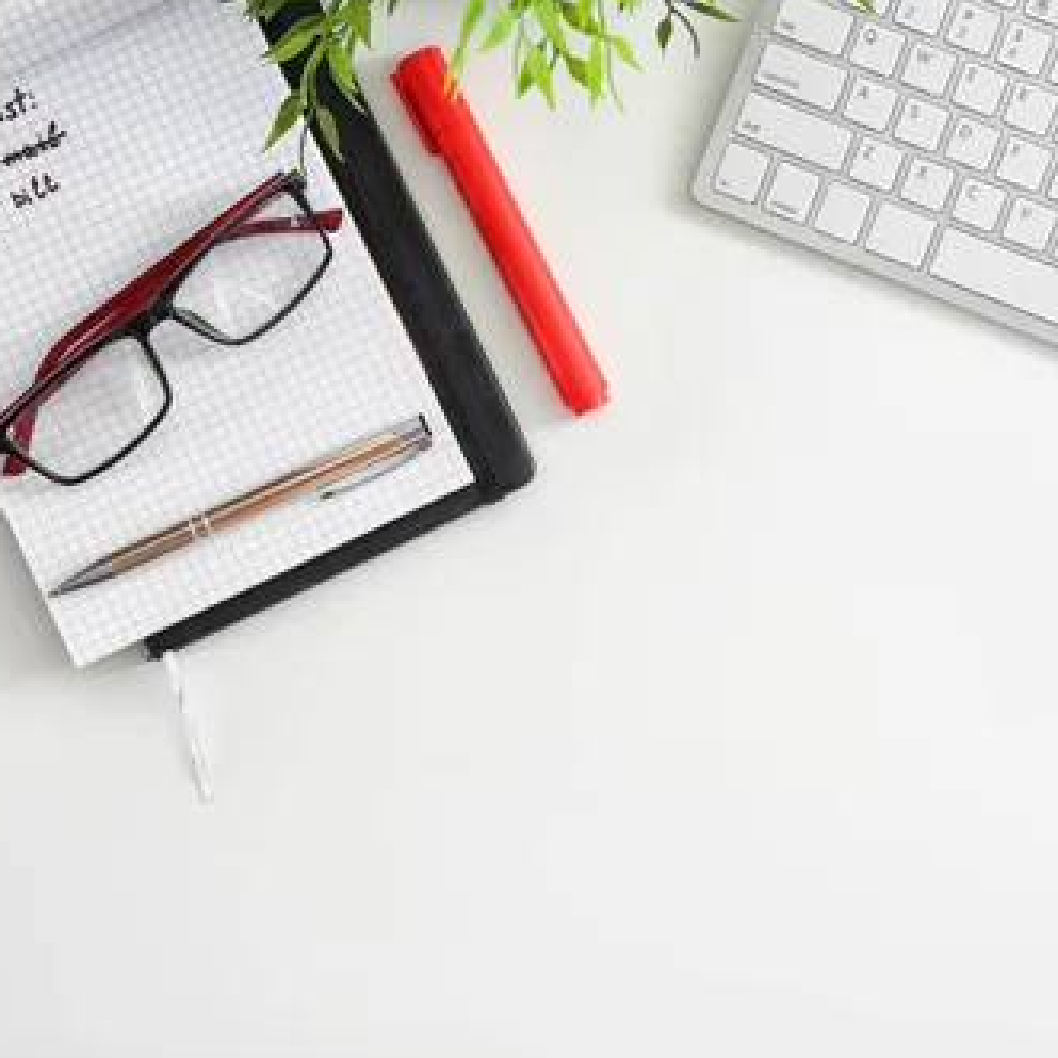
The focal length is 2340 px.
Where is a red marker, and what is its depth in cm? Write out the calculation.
Location: (500, 225)
Opposite edges: (410, 55), (596, 407)
Span in the image = sqrt((596 - 410)^2 + (407 - 55)^2) = 398 px
True span ≈ 13.4 cm
Depth = focal length * true span / span in the image = 2340 * 13.4 / 398 = 78.8 cm
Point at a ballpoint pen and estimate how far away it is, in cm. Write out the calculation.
Location: (270, 497)
Opposite edges: (52, 592), (429, 429)
Span in the image = sqrt((429 - 52)^2 + (592 - 429)^2) = 411 px
True span ≈ 13.8 cm
Depth = focal length * true span / span in the image = 2340 * 13.8 / 411 = 78.6 cm
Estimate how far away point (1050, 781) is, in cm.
81.8
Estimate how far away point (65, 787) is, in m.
0.81
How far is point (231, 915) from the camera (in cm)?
80.9
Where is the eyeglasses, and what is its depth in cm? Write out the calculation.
Location: (186, 292)
Opposite edges: (4, 471), (334, 209)
Span in the image = sqrt((334 - 4)^2 + (471 - 209)^2) = 421 px
True span ≈ 14.1 cm
Depth = focal length * true span / span in the image = 2340 * 14.1 / 421 = 78.4 cm
